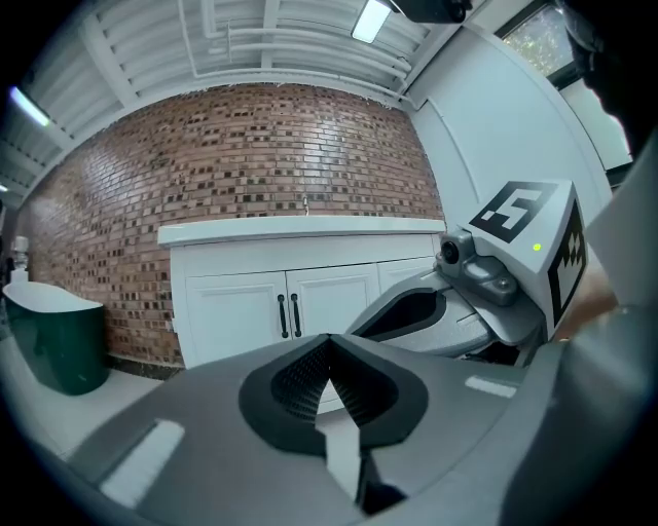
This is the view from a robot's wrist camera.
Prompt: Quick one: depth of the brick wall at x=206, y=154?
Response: 76.5 cm

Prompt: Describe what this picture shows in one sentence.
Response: A fisheye view past a gray gripper with black fingertips shows a second gripper with a black-and-white marker cube, a white cabinet against a brick wall, and a green tub with a white interior on the left.

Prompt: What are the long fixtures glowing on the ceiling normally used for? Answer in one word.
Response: Lighting

